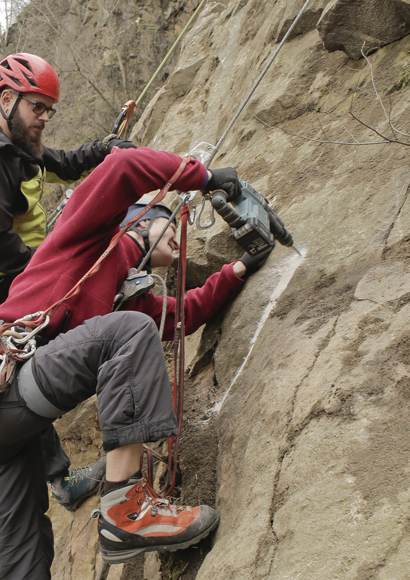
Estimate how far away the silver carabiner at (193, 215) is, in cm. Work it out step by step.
Opposite edges: (195, 205), (189, 224)
True size ≈ 12.0 cm
Size in pixels = sqrt((195 - 189)^2 + (224 - 205)^2) = 20 px
Focal length ≈ 480 px
Distance from the camera = focal length * true size / size in pixels = 480 * 12.0 / 20 = 288.0 cm
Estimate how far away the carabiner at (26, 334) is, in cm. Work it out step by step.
Opposite edges: (14, 342), (47, 314)
True size ≈ 18.8 cm
Size in pixels = sqrt((47 - 14)^2 + (342 - 314)^2) = 43 px
Distance from the camera = focal length * true size / size in pixels = 480 * 18.8 / 43 = 209.9 cm
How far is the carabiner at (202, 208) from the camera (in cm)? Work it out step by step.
Opposite edges: (203, 195), (209, 227)
True size ≈ 19.1 cm
Size in pixels = sqrt((209 - 203)^2 + (227 - 195)^2) = 33 px
Distance from the camera = focal length * true size / size in pixels = 480 * 19.1 / 33 = 277.8 cm
